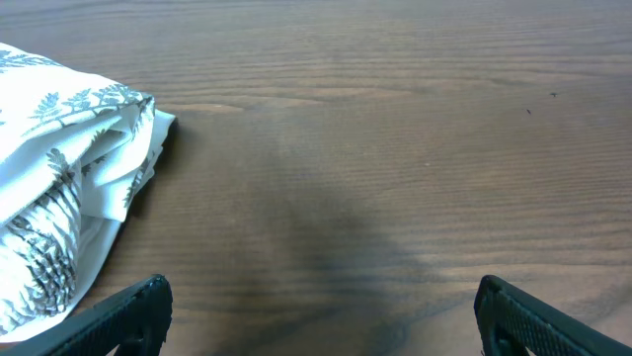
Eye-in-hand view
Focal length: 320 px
How far to go forward till I'm level with the leaf-print cloth seen at (84, 128) in centimetres?
Answer:
About 8.4cm
If the end effector should aim straight at the leaf-print cloth seen at (84, 128), what in-plane move is needed in centimetres?
Answer:
11.7cm to the left, then 2.5cm up
